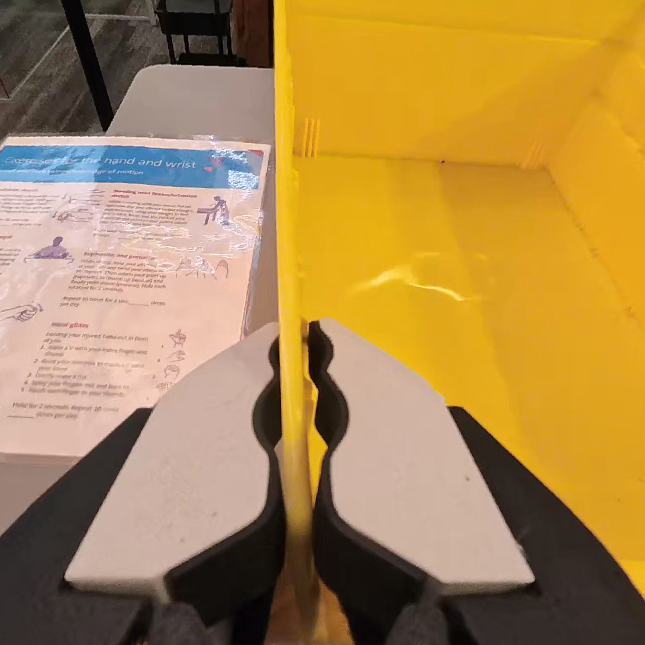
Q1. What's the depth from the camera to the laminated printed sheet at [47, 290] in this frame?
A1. ~0.274 m

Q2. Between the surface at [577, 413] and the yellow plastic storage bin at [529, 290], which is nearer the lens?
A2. the surface at [577, 413]

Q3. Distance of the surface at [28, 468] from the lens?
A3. ~0.201 m

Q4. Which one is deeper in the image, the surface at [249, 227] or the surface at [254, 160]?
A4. the surface at [254, 160]

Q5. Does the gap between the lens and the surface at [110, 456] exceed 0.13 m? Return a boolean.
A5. false

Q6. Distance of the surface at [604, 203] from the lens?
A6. ~0.289 m

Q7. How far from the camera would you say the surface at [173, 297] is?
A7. ~0.277 m

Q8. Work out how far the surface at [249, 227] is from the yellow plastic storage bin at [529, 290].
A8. ~0.181 m

